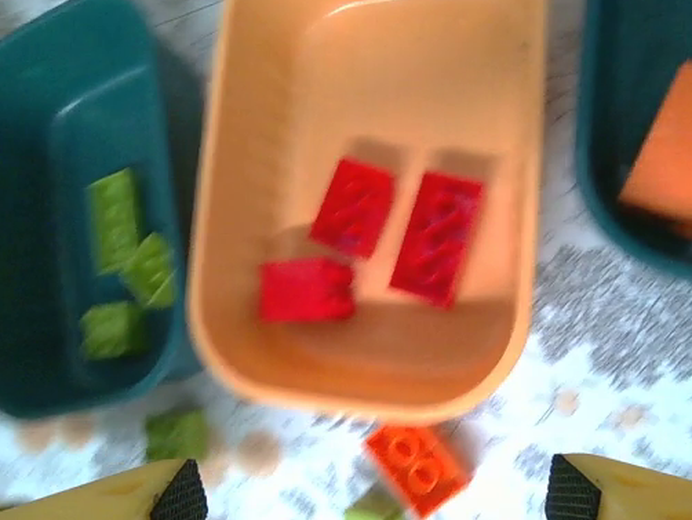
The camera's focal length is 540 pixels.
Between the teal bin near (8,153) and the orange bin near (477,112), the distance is 12 inches.
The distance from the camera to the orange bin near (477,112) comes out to 11 inches.
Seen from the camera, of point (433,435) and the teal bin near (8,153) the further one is the teal bin near (8,153).
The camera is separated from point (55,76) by 15 inches.
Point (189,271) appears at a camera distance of 11 inches.
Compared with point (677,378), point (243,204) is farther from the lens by 2 inches.
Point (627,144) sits 10 inches from the camera.
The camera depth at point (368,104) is 12 inches.
